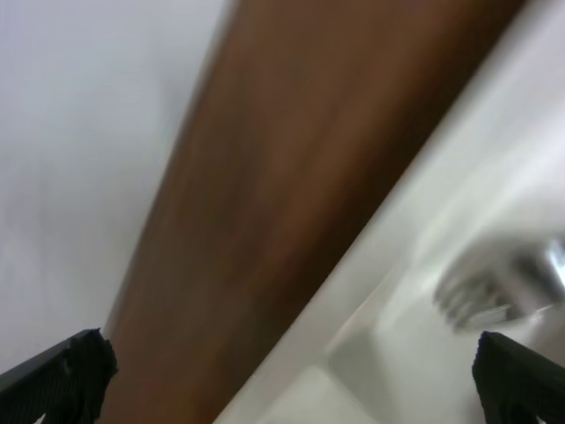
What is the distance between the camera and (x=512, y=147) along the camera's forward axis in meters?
0.16

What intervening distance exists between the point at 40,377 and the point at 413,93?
0.584 feet

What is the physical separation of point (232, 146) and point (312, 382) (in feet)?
0.52

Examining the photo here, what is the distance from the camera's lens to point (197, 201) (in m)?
0.30

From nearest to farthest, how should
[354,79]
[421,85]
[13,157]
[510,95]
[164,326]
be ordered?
[510,95] < [421,85] < [354,79] < [13,157] < [164,326]

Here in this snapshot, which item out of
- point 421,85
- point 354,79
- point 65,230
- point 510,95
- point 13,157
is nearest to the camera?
point 510,95

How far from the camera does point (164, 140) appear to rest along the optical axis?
314 millimetres

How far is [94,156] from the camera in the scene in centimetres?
28.0

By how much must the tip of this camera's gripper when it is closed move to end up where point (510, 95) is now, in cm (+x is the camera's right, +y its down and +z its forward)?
(7.3, -7.2, 2.7)

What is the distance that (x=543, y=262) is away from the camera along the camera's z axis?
0.516 feet

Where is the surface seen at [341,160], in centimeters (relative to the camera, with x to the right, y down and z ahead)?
(3.3, -2.9, 21.3)

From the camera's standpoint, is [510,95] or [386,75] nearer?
[510,95]

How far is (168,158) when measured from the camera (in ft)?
1.04

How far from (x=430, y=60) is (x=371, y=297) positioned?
0.378ft

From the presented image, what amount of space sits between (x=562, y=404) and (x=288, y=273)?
0.633 ft

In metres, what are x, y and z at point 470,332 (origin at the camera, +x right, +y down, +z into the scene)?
(0.089, 0.057, 0.179)

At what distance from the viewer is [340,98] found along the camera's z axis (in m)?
0.21

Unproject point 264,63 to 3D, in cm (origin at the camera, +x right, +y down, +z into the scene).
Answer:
(-1.1, -9.2, 23.7)

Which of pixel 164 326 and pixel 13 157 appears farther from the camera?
pixel 164 326

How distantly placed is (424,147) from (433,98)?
51mm

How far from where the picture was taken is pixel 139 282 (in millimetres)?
384

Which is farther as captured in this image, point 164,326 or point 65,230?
point 164,326

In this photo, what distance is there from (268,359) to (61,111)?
0.651 feet

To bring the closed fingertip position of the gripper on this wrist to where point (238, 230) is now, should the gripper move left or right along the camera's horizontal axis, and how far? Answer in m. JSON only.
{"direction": "left", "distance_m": 0.033}

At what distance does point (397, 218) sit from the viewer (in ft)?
0.49

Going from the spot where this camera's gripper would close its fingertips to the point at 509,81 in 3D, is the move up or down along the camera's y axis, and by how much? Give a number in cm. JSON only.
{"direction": "up", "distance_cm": 7.6}

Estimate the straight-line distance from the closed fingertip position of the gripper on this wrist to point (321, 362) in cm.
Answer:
10.5
